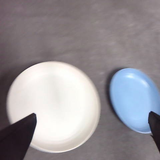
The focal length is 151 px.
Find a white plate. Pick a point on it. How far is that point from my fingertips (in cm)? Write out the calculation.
Where the fingertips would meet: pixel (94, 116), depth: about 12.3 cm
White plate: pixel (55, 105), depth: about 35.8 cm
Forward = object depth - fingertip depth = 35.8 - 12.3 = 23.5 cm
Right of the fingertips: about -8.9 cm
Down from the fingertips: about 3.0 cm
Straight-line distance = sqrt(forward^2 + right^2 + down^2) = sqrt(23.5^2 + (-8.9)^2 + 3.0^2) = 25.3 cm
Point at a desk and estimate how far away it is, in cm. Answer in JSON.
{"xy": [84, 33], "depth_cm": 49.4}
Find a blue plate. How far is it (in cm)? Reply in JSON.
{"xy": [135, 100], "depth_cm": 47.5}
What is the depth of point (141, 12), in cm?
73.0
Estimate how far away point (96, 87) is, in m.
0.431
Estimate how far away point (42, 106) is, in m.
0.342
